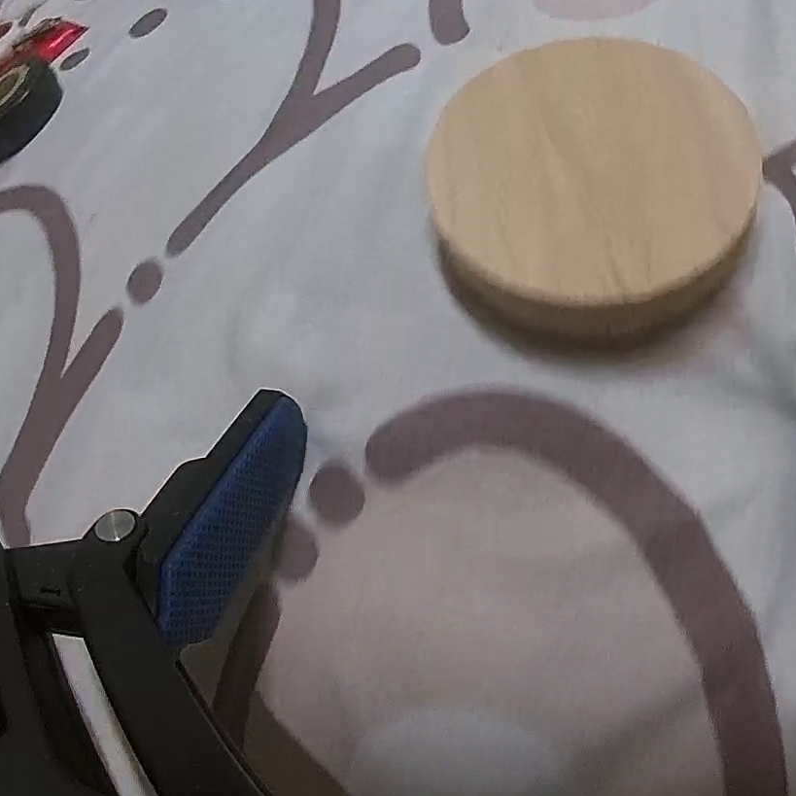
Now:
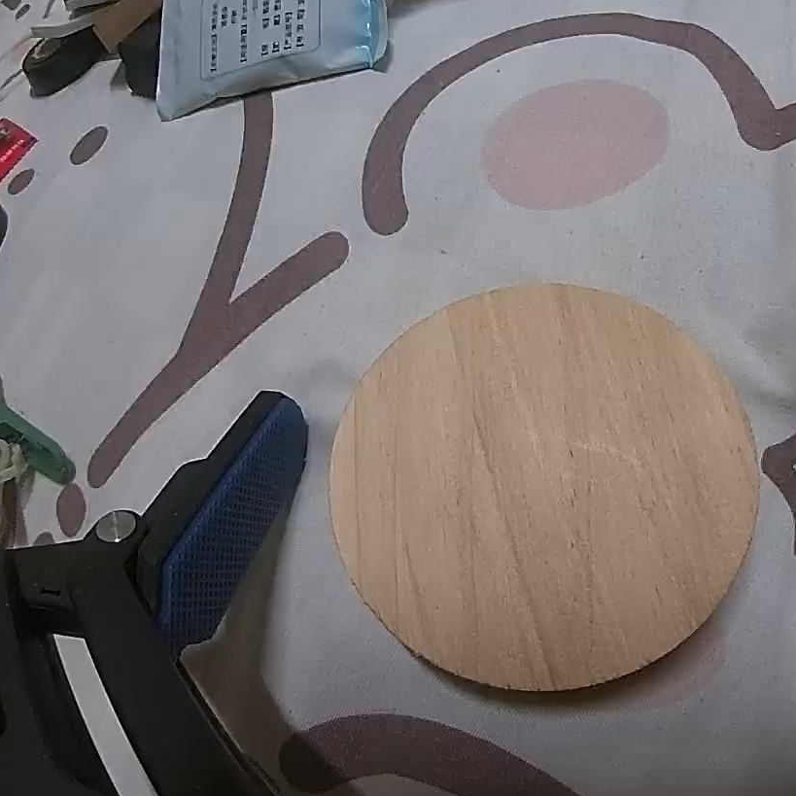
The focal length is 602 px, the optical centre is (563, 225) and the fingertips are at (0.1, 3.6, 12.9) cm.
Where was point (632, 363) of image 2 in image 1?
[658, 79]
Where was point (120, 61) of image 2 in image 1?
out of view
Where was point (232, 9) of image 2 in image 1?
out of view
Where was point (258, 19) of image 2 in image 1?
out of view
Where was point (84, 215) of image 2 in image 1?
[149, 69]
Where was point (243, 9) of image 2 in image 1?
out of view
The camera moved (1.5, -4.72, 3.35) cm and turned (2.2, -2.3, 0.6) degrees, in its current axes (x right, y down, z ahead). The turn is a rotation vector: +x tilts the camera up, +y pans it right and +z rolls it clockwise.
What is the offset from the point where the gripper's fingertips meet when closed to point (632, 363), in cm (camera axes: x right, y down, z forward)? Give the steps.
Match in image 1: (658, 79)
Lens distortion: small
With the camera's turn undone = (658, 79) rotated by (-2.2, 2.3, -0.6) degrees = (681, 101)
Disparity in y = 101 - 363 = -262 px
Pixels from centre = 101 - 225 = -124 px
Depth = (focal length * move down - pixels from centre * move ahead) / disparity = (602 * (-4.72) - (-124) * 3.35) / (-262) = (-2841.44 - (-415.4)) / (-262) = -2426.04 / (-262) = 9.3 cm
Right of the camera = (x - centre x) * depth / focal length = (632 - 563) * 9.3 / 602 = 1.1 cm
Down from the camera = (y - centre y) * depth / focal length = (363 - 225) * 9.3 / 602 = 2.1 cm
Offset = (right, down, depth) - fingertips = (1.1, 2.1, 9.3) - (0.1, 3.6, 12.9) = (1.0, -1.5, -3.6) cm
Between the fingers? no
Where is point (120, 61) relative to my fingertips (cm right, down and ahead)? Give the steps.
Match in image 1: out of view, so can't triangulate
Estimated depth ≈ 22.3 cm
Right of the camera ≈ -21.3 cm
Down from the camera ≈ -7.9 cm
Offset = (right, down, depth) - fingertips = (-21.3, -7.9, 22.3) - (0.1, 3.6, 12.9) = (-21.4, -11.5, 9.4) cm
Between the fingers? no
